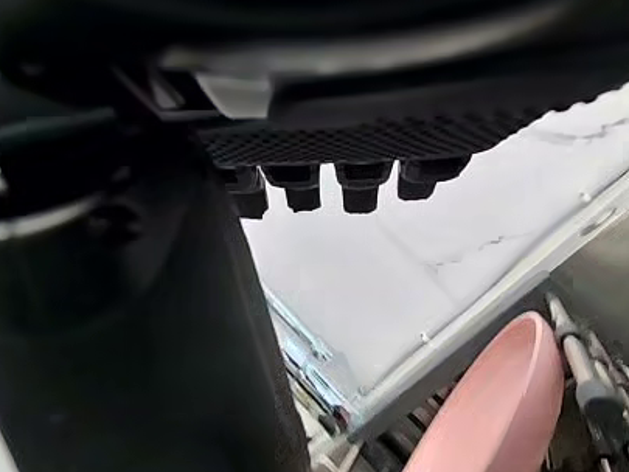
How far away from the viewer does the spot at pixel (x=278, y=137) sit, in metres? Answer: 0.072
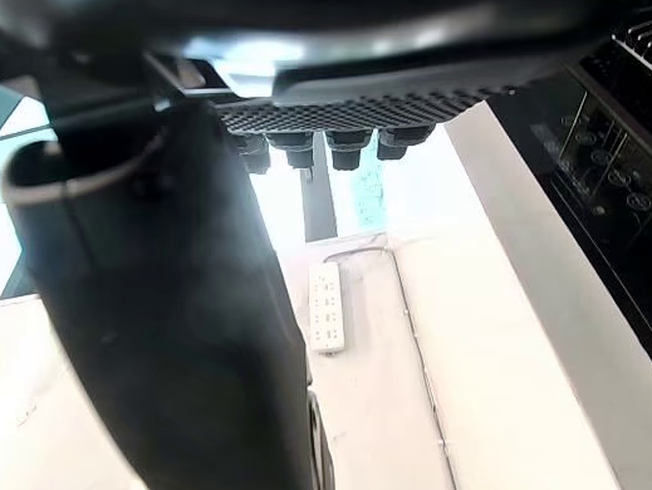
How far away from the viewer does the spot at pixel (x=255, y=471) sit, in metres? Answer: 0.065
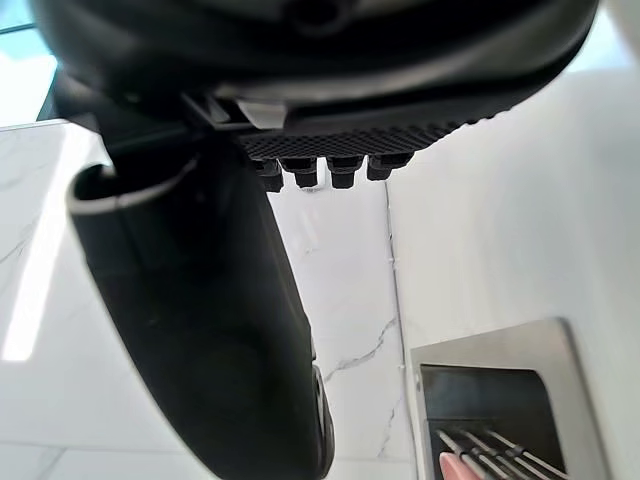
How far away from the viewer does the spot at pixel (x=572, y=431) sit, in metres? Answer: 0.121
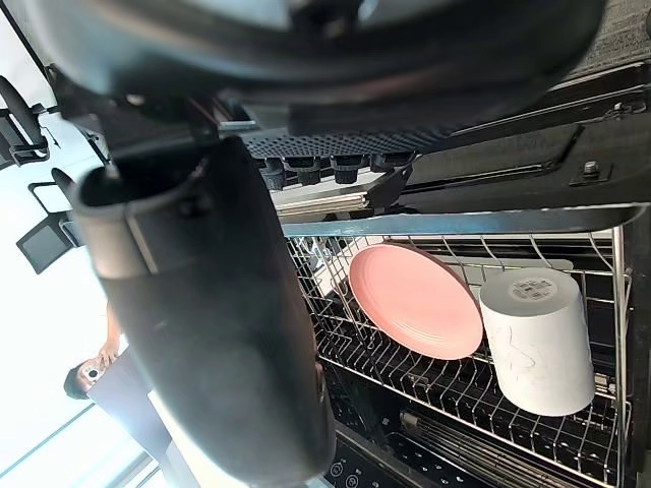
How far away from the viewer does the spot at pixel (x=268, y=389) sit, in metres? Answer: 0.061
